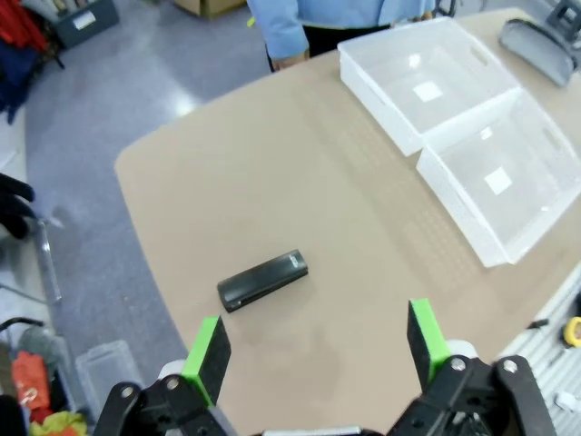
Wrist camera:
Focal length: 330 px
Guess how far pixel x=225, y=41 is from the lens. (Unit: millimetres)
It's about 1851 mm away.
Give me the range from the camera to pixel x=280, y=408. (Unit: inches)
Looks like 14.9 in.
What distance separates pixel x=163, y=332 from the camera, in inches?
Roughly 49.0 in from the viewpoint.
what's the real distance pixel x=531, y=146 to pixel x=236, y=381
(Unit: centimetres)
About 65.2 cm.
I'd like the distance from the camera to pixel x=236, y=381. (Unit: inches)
I'd estimate 15.4 in.
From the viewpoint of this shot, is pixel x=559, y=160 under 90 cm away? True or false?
true
